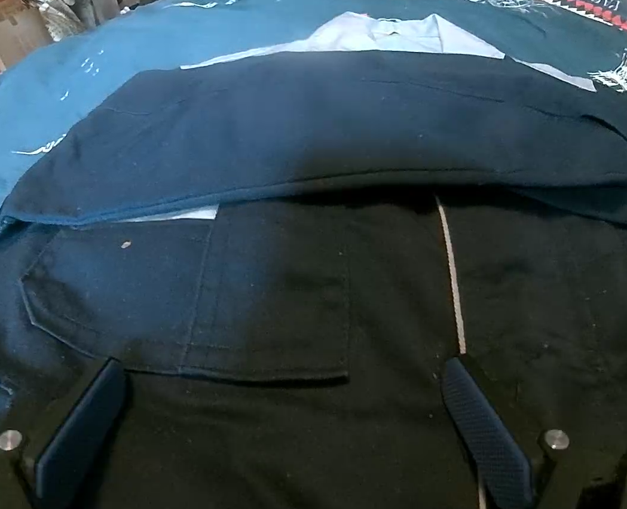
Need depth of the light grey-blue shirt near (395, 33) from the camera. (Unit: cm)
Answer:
30.7 cm
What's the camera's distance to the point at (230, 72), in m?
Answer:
0.226 m
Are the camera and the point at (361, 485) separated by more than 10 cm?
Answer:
no
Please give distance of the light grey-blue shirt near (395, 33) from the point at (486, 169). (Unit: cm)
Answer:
25.2 cm
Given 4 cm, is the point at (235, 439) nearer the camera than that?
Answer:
no
